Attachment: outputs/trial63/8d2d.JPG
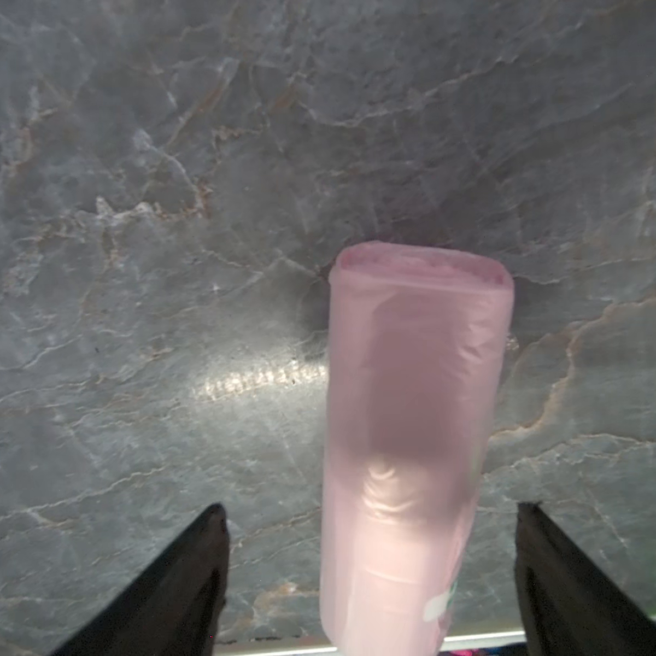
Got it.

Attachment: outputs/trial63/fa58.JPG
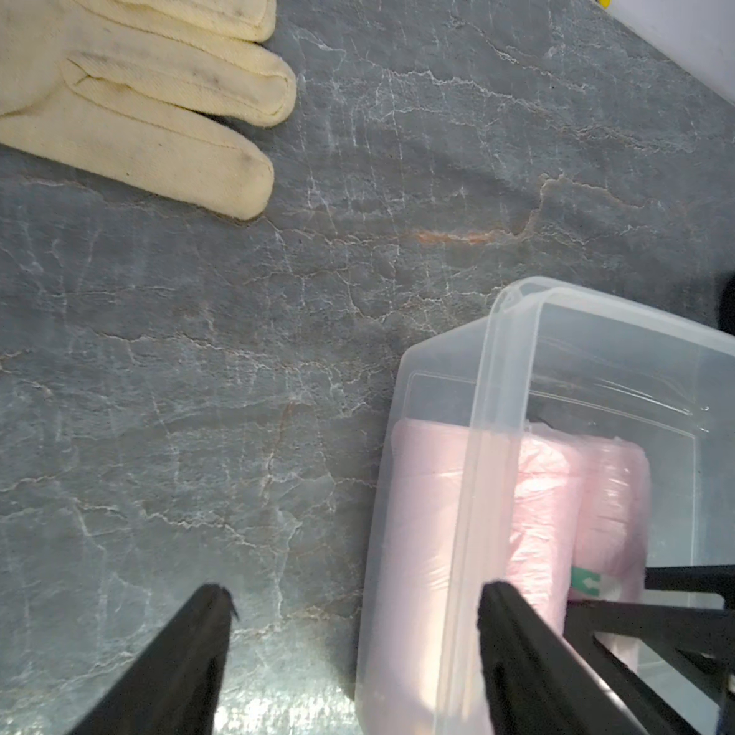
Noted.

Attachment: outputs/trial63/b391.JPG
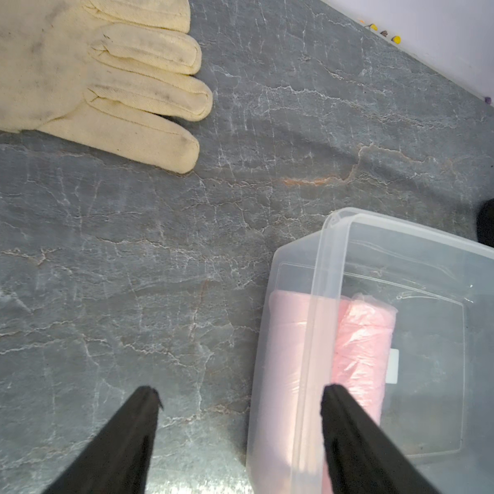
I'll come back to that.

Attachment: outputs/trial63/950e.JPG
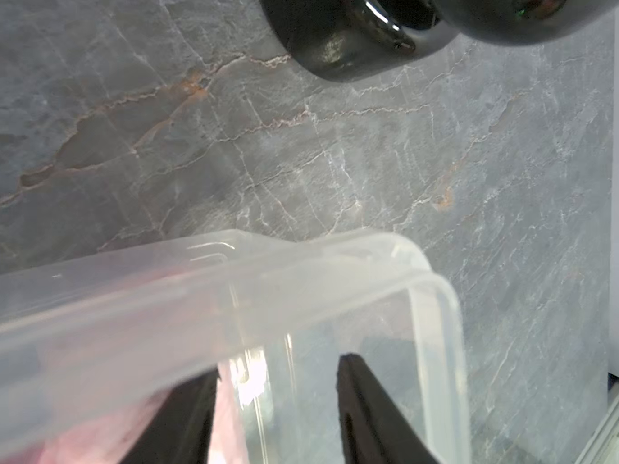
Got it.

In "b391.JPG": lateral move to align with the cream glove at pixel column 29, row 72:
13.1 cm to the left.
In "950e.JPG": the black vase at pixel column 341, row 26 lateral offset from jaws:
2.7 cm to the right.
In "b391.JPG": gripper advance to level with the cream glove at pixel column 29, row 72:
14.2 cm.
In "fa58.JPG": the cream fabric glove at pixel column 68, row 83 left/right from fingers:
10.4 cm to the left.
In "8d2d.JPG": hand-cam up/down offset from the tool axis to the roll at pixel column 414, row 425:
2.5 cm up.
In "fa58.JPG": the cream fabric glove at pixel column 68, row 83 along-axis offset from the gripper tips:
12.3 cm.
